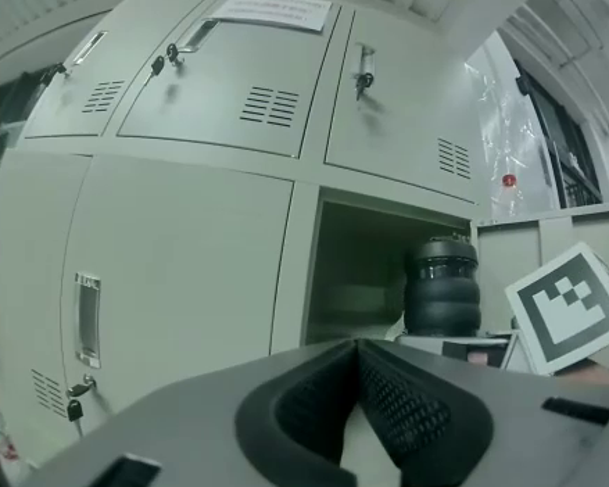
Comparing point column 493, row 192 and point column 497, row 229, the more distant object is point column 493, row 192.
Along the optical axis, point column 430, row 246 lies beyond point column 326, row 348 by 9.3 cm.
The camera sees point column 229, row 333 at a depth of 22.3 cm.
